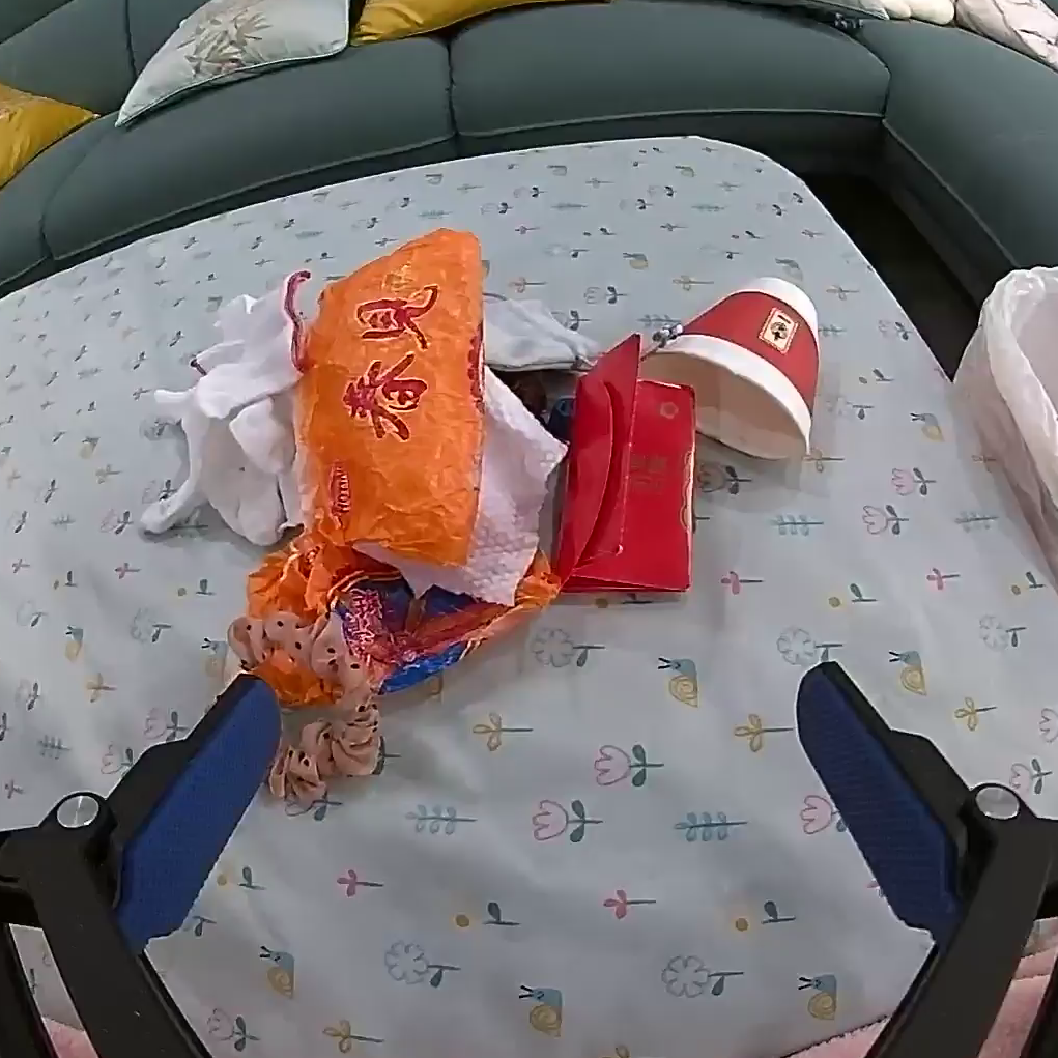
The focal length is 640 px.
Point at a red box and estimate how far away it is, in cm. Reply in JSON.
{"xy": [615, 455], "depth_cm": 23.1}
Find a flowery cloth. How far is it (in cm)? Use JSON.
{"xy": [592, 862], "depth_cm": 19.3}
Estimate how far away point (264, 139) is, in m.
0.75
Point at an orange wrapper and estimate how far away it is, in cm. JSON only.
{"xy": [390, 413], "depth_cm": 22.9}
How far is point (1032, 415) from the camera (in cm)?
23.6
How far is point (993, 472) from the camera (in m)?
0.26
